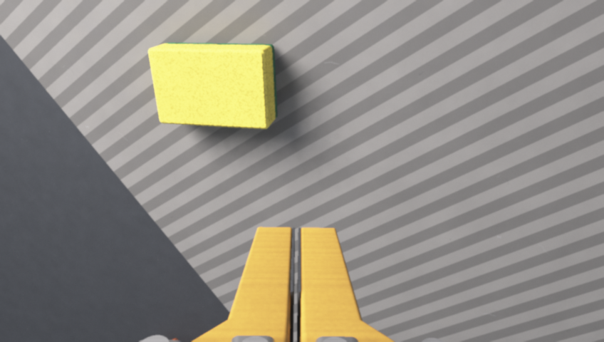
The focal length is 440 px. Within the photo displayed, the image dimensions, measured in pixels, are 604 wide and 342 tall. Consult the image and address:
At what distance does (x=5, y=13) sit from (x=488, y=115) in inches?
17.75

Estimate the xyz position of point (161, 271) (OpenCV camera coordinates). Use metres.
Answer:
(-0.566, 0.403, 1.777)

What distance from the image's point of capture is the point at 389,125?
38.4cm

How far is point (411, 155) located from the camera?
0.392 m

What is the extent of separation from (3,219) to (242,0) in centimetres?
193.6

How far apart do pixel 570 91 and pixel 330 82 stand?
0.189m

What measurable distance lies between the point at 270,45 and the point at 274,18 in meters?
0.021

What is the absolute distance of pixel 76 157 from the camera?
5.341 feet

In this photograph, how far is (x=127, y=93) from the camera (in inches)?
16.81

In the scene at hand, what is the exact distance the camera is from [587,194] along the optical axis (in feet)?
1.223

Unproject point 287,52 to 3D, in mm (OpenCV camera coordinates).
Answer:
(-12, -101, 377)

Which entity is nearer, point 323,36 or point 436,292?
point 323,36

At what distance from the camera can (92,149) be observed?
1598 millimetres

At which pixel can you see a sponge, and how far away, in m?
(215, 84), 0.369 m

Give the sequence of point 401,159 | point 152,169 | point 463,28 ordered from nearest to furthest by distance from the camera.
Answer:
point 463,28 < point 401,159 < point 152,169

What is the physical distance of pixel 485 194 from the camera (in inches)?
15.45

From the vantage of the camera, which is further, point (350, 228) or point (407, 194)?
point (350, 228)

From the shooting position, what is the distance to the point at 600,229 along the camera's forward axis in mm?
383
